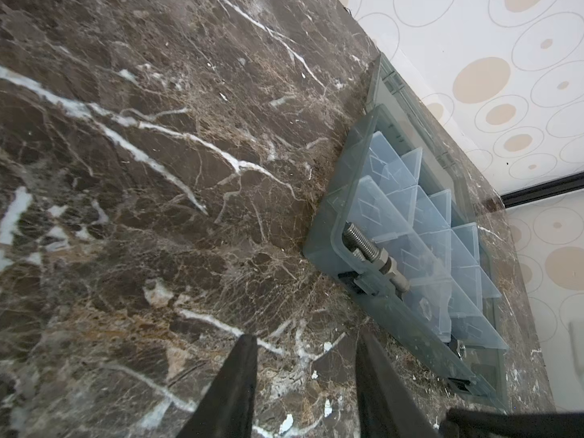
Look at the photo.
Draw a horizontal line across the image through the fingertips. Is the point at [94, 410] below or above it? Below
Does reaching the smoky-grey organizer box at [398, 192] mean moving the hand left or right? Right
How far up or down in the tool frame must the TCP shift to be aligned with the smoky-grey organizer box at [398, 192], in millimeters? Down 47 mm
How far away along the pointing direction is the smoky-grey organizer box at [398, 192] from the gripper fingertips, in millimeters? 214 mm
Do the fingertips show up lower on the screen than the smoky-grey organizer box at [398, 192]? Yes
